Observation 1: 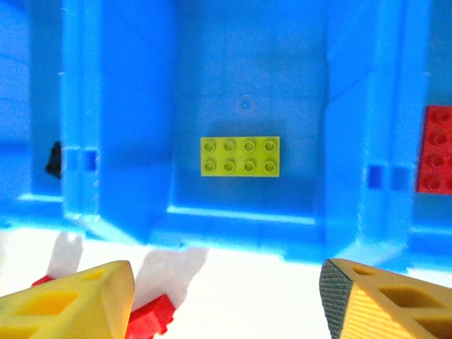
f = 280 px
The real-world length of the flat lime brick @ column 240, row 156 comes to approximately 0.06 meters.
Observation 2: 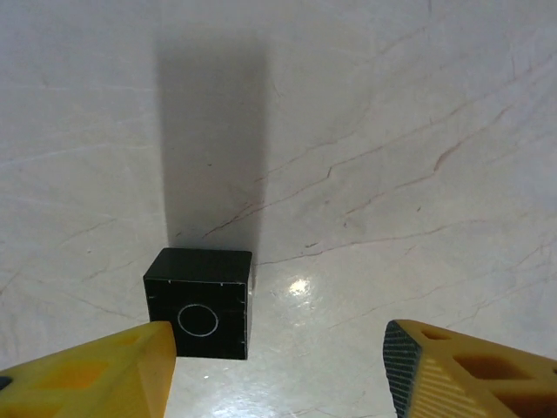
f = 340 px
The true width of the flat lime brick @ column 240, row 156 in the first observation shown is 0.03 meters.
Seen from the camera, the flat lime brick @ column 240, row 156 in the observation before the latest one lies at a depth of 0.22 meters.
